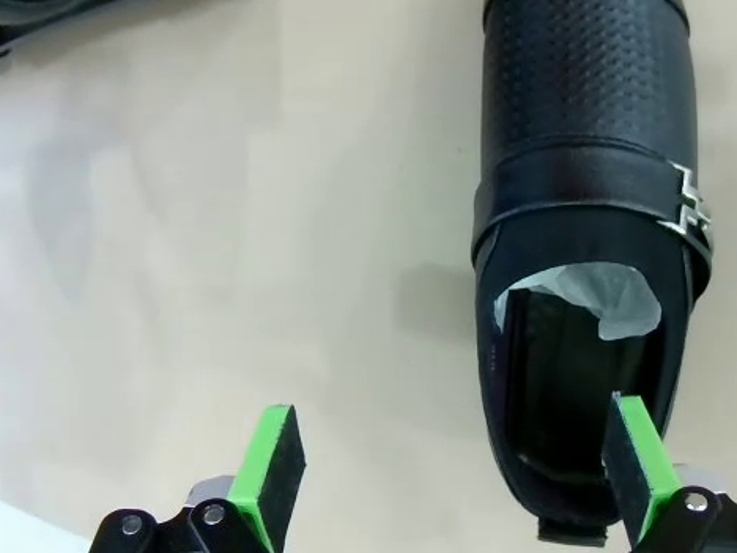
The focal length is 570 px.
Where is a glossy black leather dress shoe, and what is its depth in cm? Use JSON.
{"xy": [588, 196], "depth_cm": 16.5}
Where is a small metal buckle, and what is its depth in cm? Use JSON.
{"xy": [695, 216], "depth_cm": 16.8}
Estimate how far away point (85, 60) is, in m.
0.292
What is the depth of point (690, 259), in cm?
17.0
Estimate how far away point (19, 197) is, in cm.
32.6
